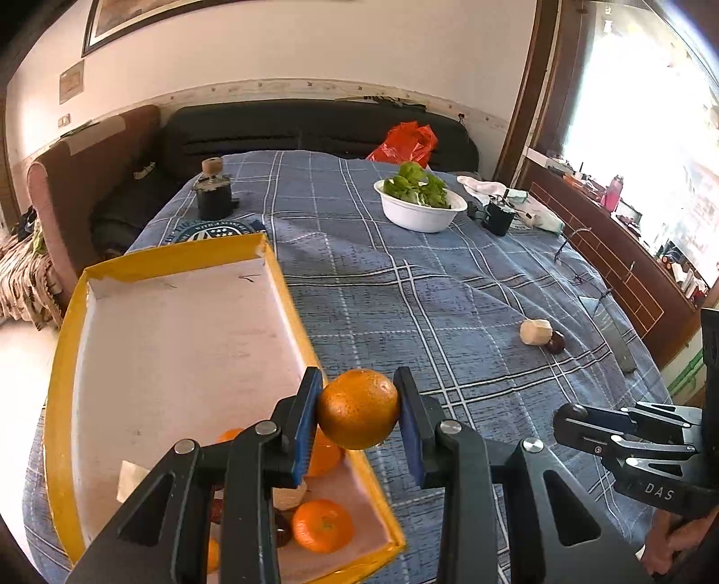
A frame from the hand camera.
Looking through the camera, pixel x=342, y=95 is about 1308 millimeters away.
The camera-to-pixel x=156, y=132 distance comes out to 1088 millimeters.
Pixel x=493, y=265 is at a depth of 388 millimeters.
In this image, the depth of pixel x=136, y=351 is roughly 195 millimeters.
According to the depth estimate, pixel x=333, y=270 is 331 millimeters from the camera.
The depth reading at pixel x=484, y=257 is 398 millimeters.
